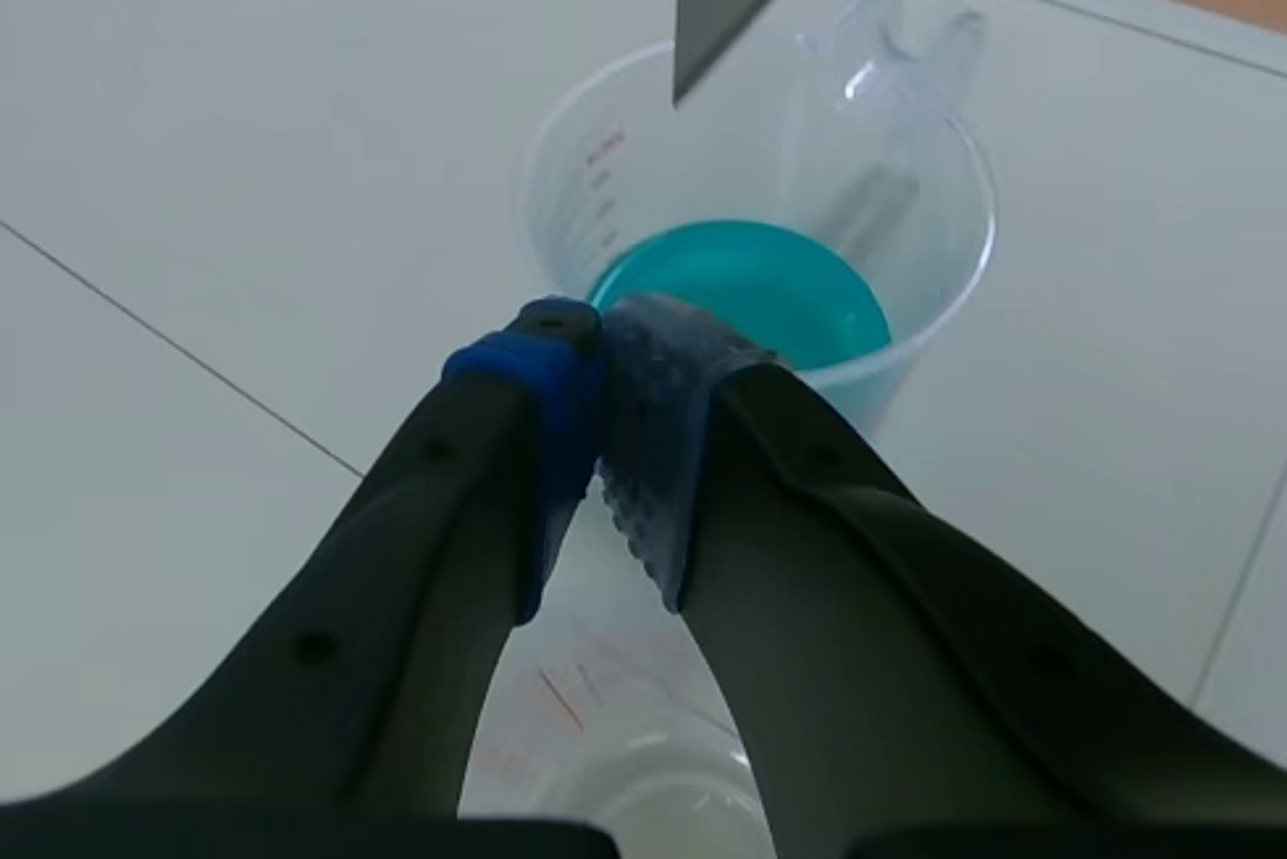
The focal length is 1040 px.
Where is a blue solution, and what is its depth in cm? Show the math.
Pixel: (781, 287)
Endpoints: (632, 250), (887, 329)
Size in pixels = sqrt((887 - 632)^2 + (329 - 250)^2) = 267 px
Real size: about 6.7 cm
Depth = focal length * real size / size in pixels = 1040 * 6.7 / 267 = 26.1 cm
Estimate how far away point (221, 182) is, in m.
0.361
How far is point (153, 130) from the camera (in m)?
0.379
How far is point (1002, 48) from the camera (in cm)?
34.2
